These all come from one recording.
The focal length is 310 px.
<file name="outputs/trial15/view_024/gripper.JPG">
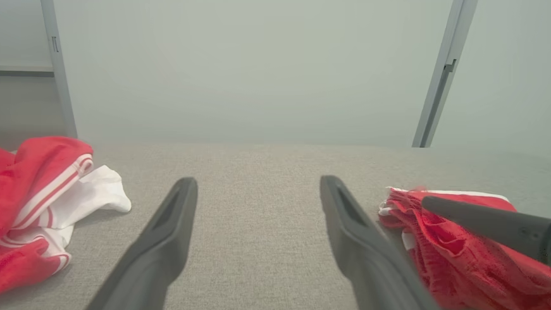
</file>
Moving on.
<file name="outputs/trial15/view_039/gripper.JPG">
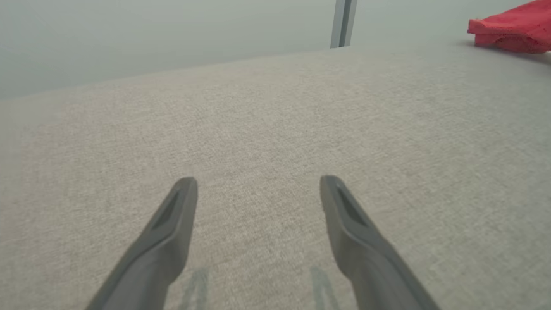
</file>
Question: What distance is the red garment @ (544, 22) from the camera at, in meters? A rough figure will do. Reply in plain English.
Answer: Approximately 0.37 m.

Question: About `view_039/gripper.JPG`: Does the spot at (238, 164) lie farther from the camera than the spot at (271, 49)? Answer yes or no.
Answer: no

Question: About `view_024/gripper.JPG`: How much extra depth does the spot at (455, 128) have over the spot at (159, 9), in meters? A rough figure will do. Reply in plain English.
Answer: The gap is 0.24 m.

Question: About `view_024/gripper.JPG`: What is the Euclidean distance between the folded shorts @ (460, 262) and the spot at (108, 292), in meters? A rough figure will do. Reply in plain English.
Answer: I'd say 0.25 m.

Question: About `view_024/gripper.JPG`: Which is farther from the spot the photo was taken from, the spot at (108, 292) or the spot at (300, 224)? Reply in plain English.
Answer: The spot at (300, 224) is further.

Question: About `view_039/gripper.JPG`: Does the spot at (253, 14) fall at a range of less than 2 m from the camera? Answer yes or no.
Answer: yes

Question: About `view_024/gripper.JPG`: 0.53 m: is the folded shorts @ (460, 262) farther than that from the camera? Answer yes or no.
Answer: no

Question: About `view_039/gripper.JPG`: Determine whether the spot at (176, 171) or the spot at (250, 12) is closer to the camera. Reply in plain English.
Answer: I'd say the spot at (176, 171).

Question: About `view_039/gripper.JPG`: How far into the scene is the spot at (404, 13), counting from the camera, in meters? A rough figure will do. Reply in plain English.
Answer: 0.84 m from the camera.

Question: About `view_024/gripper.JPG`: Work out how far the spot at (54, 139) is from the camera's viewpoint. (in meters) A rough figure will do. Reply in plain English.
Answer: Close to 0.32 m.

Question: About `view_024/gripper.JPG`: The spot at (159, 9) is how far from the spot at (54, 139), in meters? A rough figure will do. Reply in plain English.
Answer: Around 0.50 m.

